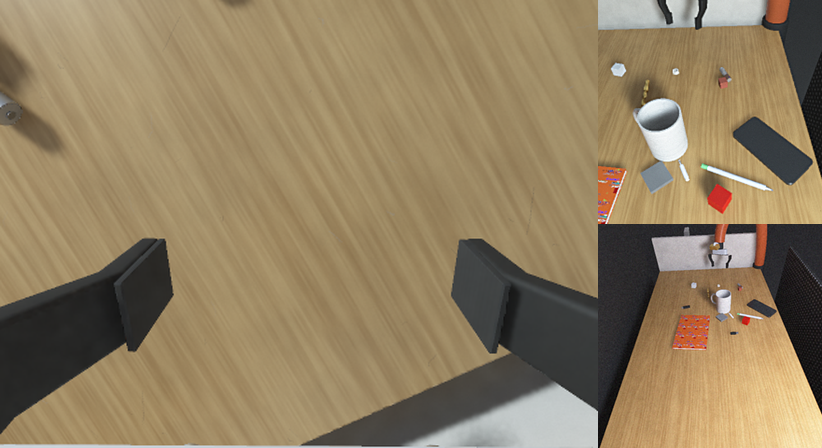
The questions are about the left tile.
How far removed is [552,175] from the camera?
6.85 inches

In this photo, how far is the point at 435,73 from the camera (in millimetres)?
176

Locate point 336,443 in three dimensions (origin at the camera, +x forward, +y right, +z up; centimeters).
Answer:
(26.2, 2.7, -15.5)

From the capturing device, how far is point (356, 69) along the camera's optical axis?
0.594 feet

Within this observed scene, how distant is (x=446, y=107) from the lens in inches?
6.98

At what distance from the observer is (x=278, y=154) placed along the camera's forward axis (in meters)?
0.193

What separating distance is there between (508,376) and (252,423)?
0.523ft

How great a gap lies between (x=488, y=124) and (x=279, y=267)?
12.4cm

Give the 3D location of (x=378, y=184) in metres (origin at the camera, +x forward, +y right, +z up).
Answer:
(0.187, 0.040, 0.020)

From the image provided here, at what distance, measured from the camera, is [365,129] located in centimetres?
18.4

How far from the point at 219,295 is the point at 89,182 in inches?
3.73

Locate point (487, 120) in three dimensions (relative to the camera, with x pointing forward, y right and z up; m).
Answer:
(0.175, 0.088, 0.048)

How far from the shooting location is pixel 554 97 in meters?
0.169

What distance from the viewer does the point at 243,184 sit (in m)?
0.198

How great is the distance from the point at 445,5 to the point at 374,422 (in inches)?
10.03

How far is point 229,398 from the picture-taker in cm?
21.7
